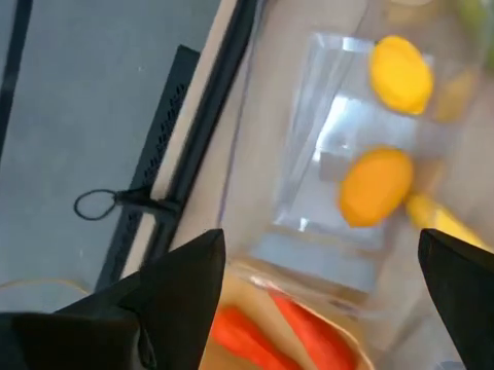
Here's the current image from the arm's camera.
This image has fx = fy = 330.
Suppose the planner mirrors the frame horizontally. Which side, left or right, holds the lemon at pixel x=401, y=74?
Left
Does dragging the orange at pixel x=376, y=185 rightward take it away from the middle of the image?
Yes
